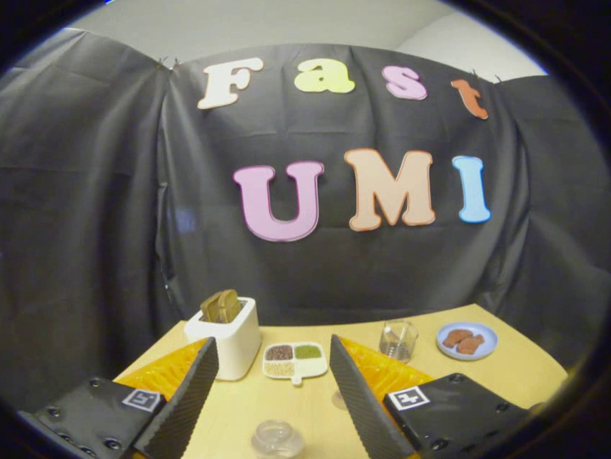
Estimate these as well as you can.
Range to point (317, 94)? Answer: 30.8 inches
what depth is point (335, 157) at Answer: 31.3 inches
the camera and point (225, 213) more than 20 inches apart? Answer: yes
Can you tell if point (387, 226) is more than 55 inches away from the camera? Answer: no
